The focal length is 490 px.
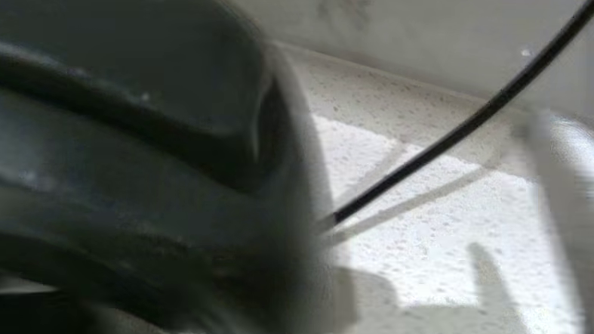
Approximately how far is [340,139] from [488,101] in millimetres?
97

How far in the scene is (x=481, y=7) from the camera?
26.3 centimetres

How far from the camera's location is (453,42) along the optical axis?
0.934 ft

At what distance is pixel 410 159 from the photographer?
31.9 centimetres

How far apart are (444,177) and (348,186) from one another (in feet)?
0.23

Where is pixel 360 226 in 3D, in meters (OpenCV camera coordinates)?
(0.040, 0.037, 0.307)

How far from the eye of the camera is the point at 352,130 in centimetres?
31.6

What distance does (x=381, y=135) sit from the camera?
1.038 ft

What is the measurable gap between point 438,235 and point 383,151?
0.206ft

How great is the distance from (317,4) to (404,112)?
89mm

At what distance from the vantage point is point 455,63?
295 mm

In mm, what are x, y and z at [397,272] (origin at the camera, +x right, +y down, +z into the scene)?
(60, 63, 291)

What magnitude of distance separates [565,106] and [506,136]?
4.0 centimetres

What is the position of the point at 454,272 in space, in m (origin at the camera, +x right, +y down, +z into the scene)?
(0.095, 0.063, 0.292)

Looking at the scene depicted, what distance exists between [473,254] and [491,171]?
6.5 centimetres

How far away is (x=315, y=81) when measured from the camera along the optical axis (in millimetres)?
324

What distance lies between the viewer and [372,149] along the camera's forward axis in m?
0.32

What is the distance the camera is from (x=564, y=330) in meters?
0.27
